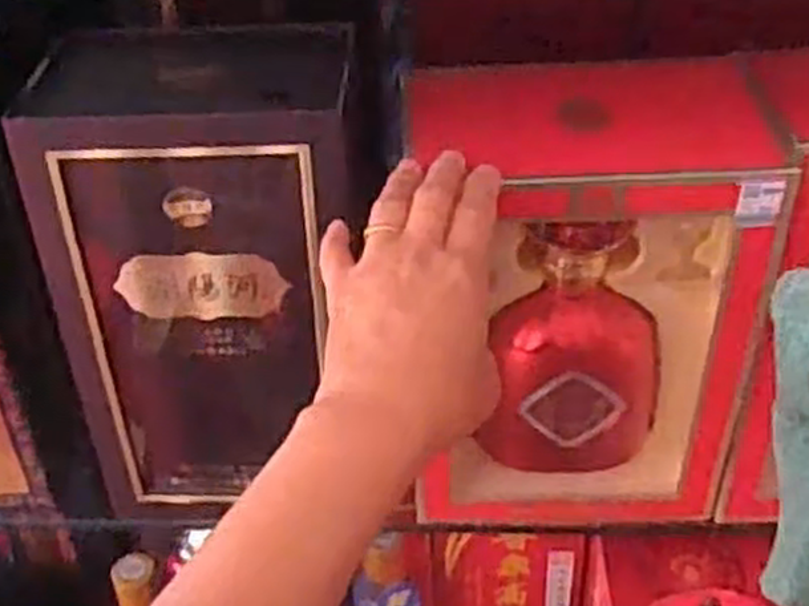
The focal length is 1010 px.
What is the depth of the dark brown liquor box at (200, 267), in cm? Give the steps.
Edges: (179, 30), (179, 505)
Real span ≈ 27.8 cm
Span in the image = 505 − 30 = 475 px
Depth = focal length × real span / span in the image = 1010 × 27.8 / 475 = 59.1 cm
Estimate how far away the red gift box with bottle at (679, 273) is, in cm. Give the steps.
Edges: (603, 62), (603, 524)
Real span ≈ 26.1 cm
Span in the image = 524 − 62 = 462 px
Depth = focal length × real span / span in the image = 1010 × 26.1 / 462 = 57.1 cm
